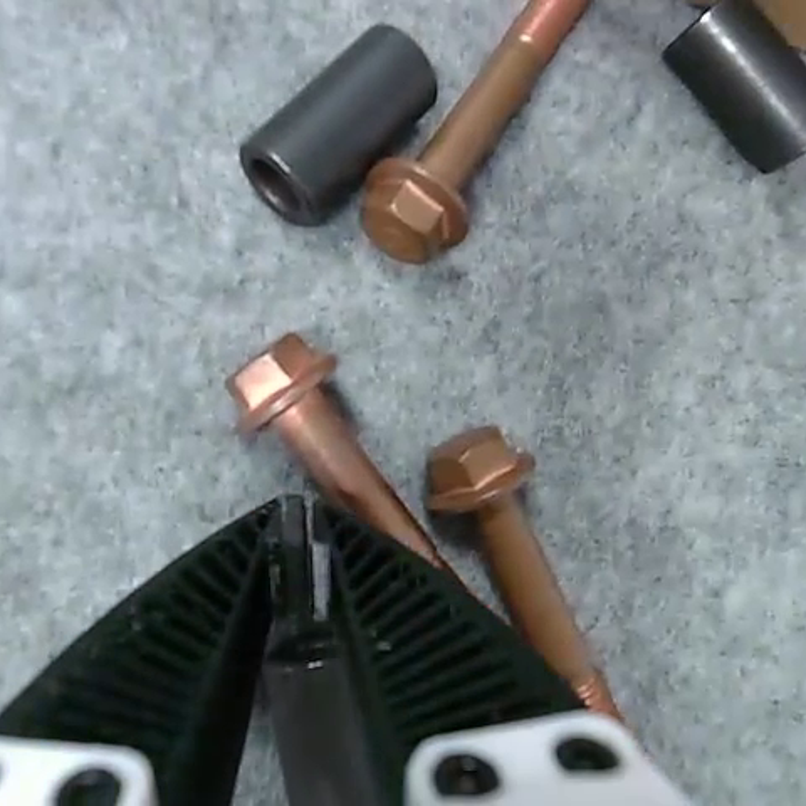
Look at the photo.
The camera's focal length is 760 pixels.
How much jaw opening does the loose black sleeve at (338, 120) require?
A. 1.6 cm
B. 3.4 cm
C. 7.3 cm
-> A. 1.6 cm
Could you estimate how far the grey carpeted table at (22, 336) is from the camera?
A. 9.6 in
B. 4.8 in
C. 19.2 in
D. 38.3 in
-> B. 4.8 in
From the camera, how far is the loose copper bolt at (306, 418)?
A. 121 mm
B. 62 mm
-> A. 121 mm
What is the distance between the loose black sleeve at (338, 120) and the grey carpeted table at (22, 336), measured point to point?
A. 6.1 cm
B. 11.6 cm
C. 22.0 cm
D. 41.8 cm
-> A. 6.1 cm
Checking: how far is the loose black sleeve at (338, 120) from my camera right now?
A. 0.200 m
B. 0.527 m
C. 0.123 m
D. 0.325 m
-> C. 0.123 m
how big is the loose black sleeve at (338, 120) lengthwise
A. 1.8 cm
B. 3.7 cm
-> B. 3.7 cm
